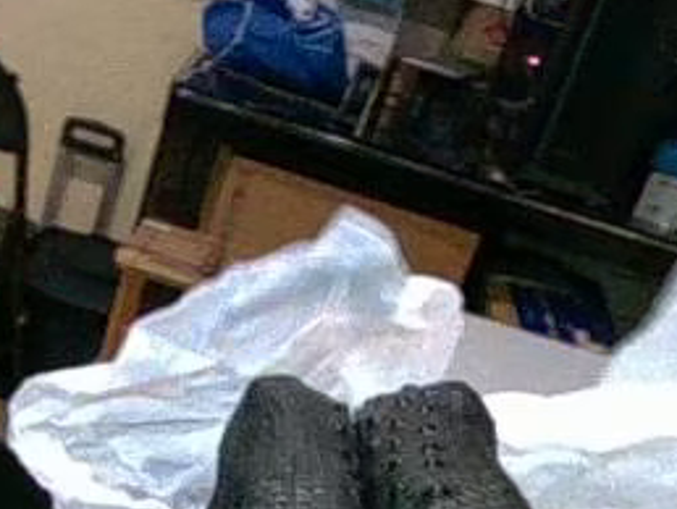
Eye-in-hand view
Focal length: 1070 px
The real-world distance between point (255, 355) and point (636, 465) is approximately 5 centimetres.
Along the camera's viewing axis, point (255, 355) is 13 centimetres out.
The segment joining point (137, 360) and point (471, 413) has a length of 6 centimetres.
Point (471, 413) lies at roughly 8 centimetres from the camera.
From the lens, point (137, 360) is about 13 centimetres away.
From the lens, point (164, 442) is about 12 centimetres away.
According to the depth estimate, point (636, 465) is 12 centimetres from the camera.
